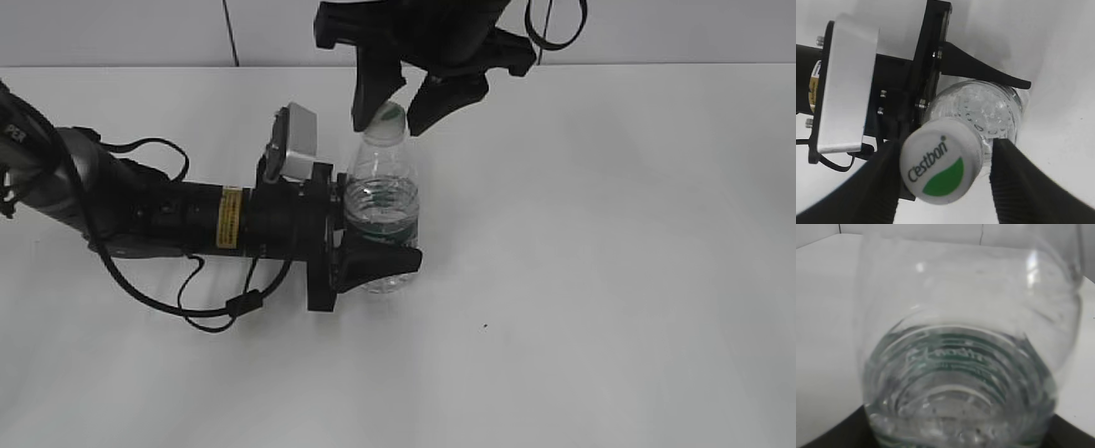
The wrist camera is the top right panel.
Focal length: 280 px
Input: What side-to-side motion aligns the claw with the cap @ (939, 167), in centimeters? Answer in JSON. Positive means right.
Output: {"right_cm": -0.3}
